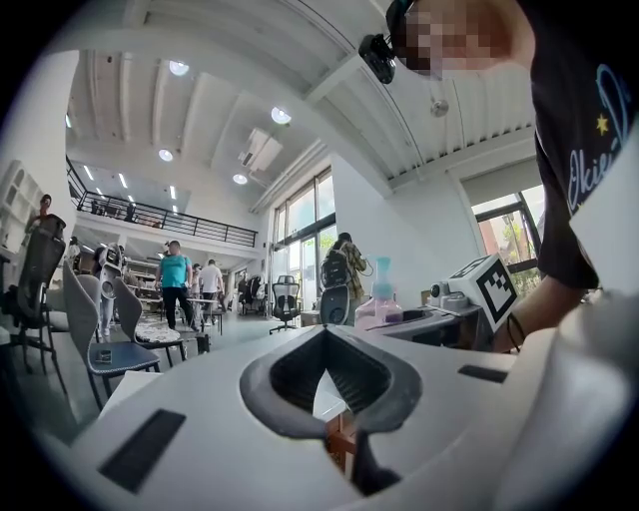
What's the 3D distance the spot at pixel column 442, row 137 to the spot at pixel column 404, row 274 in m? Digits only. 2.06
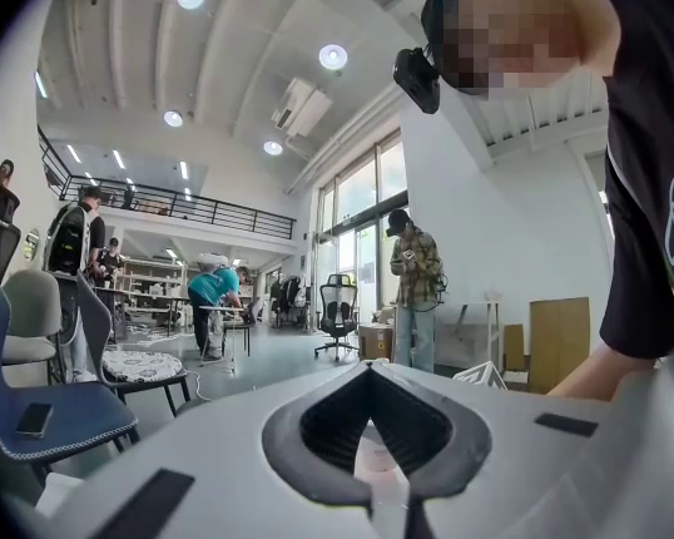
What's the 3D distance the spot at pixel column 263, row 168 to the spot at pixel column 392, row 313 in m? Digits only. 6.12
